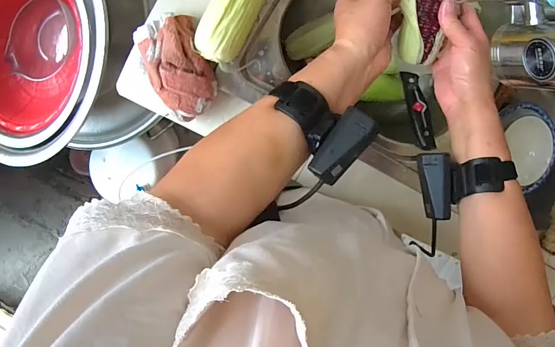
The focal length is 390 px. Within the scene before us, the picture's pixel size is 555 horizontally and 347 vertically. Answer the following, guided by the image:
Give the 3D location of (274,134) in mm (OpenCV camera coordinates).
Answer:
(-3, -33, 334)

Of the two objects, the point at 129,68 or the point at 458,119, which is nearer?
the point at 458,119

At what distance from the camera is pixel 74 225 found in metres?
0.253

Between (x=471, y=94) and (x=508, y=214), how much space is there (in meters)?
0.130

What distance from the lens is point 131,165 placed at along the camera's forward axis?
0.942 meters

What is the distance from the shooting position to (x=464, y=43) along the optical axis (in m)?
0.359

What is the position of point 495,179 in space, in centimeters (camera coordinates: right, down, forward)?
(21.4, 0.4, 34.1)

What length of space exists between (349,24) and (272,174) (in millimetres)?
172

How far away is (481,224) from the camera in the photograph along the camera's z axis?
0.334 meters

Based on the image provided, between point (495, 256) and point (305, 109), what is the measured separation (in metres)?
0.224

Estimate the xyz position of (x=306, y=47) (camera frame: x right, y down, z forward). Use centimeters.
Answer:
(3.9, -18.9, 56.3)

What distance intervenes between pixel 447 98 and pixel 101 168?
34.93 inches

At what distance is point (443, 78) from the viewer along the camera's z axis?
0.401 m

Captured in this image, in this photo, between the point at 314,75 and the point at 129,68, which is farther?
the point at 129,68

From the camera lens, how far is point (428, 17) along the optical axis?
39.2 centimetres

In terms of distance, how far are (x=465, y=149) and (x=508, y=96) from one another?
37.0 cm

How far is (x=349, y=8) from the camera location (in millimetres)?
373

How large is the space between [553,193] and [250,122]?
67.0 centimetres

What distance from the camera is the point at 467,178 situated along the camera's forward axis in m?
0.360

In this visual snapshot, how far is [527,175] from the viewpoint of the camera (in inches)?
25.12
